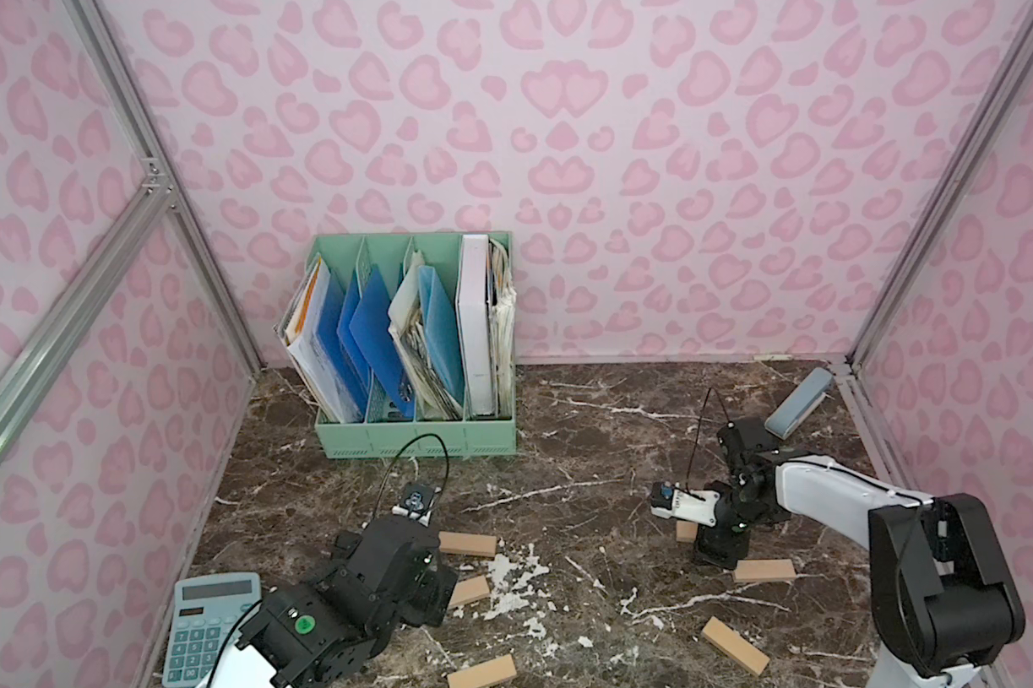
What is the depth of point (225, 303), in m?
1.13
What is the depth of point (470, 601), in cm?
92.5
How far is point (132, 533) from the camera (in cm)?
91.3
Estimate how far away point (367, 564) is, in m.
0.55
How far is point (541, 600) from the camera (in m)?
0.93
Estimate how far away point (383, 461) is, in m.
1.09
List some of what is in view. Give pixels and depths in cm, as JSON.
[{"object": "wooden block", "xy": [500, 670], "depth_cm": 85.8}, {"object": "green file organizer", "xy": [395, 344], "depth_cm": 97.2}, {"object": "white folder in organizer", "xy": [475, 318], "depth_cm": 96.1}, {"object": "blue folders in organizer", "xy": [361, 343], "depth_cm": 100.8}]
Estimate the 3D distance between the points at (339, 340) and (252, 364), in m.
0.37
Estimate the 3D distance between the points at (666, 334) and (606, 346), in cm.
11.8
